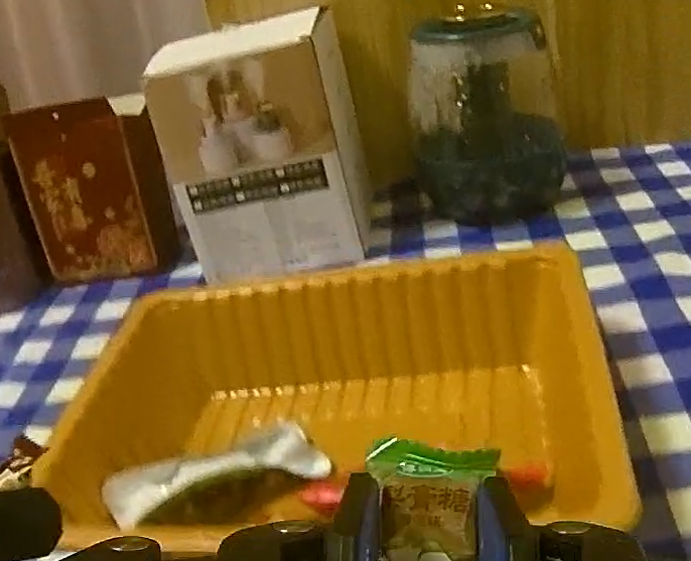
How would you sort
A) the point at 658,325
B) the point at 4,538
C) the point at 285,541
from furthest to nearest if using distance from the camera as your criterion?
the point at 658,325 > the point at 4,538 > the point at 285,541

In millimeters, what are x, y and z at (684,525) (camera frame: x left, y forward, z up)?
(-154, 307, -112)

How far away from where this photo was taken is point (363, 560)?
0.10 m

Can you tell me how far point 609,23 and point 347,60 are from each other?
24.4 centimetres

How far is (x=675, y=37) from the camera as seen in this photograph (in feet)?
2.09

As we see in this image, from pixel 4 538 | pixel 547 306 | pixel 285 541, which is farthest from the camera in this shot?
pixel 547 306

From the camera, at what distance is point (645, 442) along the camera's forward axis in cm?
36.1

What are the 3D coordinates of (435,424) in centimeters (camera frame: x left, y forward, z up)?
(-4.9, 41.1, -8.0)

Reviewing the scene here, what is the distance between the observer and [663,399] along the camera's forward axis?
38.6cm

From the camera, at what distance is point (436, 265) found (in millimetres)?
433

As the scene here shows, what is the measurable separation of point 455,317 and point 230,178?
0.741 feet

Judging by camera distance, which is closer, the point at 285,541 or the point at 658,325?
the point at 285,541

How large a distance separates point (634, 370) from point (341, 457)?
0.17 m

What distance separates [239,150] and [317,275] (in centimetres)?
15.6

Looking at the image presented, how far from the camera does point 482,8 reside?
56.8 cm

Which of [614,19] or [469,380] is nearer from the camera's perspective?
[469,380]

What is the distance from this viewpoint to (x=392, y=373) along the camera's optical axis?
453mm

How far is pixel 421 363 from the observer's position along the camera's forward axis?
44.7 cm

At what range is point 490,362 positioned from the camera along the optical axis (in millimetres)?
439

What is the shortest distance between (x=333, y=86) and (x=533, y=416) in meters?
0.31

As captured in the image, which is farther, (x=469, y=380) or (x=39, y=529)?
(x=469, y=380)

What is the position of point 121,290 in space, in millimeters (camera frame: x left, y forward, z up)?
(196, 639, -8)

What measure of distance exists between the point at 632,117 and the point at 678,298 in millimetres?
280
